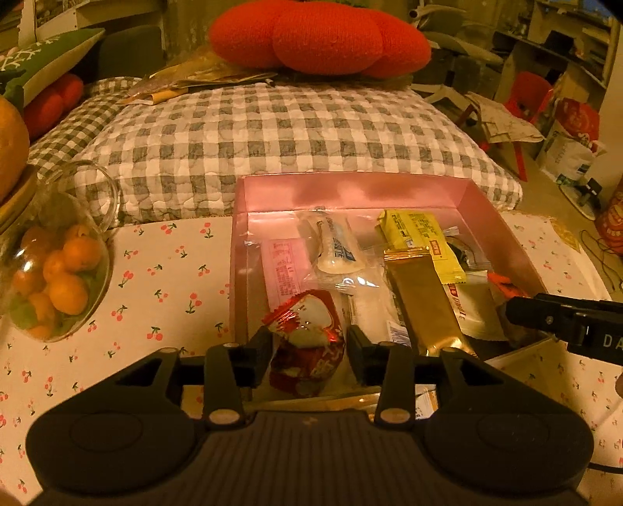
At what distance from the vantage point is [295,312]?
15.4 cm

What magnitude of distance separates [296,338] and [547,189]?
1.549 meters

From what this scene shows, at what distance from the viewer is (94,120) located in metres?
0.368

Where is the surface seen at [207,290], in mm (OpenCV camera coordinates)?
(-84, 21, 229)

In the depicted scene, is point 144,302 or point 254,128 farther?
point 254,128

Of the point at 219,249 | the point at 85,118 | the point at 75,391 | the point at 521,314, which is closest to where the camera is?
the point at 521,314

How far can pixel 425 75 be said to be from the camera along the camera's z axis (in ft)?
4.976

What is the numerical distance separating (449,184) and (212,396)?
31.0 cm

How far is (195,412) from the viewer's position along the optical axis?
0.167 meters

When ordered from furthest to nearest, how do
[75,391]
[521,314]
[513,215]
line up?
1. [513,215]
2. [75,391]
3. [521,314]

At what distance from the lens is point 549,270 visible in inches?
10.38

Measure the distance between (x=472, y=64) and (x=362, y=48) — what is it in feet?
6.160

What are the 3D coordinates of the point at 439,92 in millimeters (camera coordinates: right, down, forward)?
(810, -1059, 1425)

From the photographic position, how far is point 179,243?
0.256 m

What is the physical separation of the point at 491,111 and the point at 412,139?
996 mm

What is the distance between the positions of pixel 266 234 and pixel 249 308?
7.9 cm

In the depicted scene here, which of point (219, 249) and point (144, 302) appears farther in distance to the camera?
point (219, 249)

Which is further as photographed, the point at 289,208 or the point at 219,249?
the point at 289,208

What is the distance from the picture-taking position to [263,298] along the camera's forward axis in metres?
0.222

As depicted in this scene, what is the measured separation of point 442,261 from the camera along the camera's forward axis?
0.733 feet

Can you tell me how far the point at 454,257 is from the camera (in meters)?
0.228

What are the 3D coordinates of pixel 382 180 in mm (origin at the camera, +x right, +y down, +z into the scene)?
(74, -84, 277)

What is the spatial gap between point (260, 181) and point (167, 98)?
22.6cm
